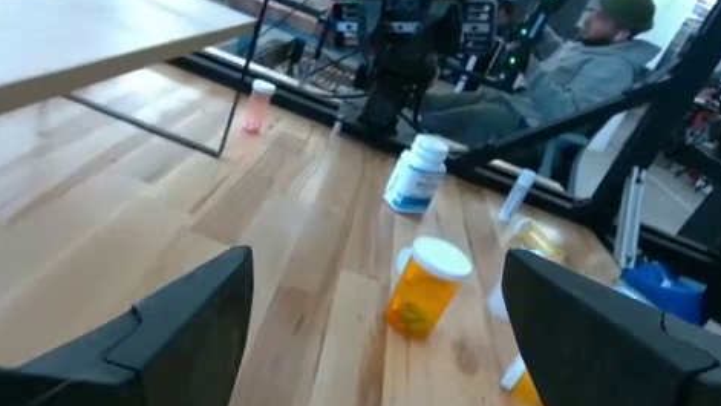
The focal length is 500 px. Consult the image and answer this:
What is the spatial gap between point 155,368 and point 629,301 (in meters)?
0.072

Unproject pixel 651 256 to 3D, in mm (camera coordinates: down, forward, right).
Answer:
(82, 781, 450)

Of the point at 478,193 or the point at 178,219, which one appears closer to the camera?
the point at 178,219

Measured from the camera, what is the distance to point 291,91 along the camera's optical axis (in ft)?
2.530

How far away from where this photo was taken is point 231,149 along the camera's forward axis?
0.549m

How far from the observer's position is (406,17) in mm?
560

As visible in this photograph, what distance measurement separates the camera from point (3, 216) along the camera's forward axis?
326 millimetres

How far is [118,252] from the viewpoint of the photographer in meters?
0.342

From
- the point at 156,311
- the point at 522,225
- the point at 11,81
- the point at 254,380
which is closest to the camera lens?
the point at 156,311

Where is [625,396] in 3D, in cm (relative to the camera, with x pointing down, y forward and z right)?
(2.7, 7.1, 3.7)

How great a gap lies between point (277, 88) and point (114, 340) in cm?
73.8

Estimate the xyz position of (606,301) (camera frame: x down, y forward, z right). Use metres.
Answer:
(0.016, 0.081, 0.039)

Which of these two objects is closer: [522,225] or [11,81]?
[11,81]

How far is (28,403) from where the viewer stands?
1.56 inches

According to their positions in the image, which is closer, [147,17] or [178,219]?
[147,17]

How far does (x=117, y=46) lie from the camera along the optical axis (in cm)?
25.2

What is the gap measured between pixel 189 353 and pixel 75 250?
11.98 inches

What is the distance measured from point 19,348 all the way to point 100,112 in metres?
0.320

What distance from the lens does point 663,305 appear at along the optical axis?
0.416 m

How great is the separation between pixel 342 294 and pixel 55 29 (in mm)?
263

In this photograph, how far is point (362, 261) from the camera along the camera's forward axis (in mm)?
450

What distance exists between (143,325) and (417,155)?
496 millimetres

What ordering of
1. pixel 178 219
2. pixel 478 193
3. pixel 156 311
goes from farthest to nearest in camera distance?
1. pixel 478 193
2. pixel 178 219
3. pixel 156 311
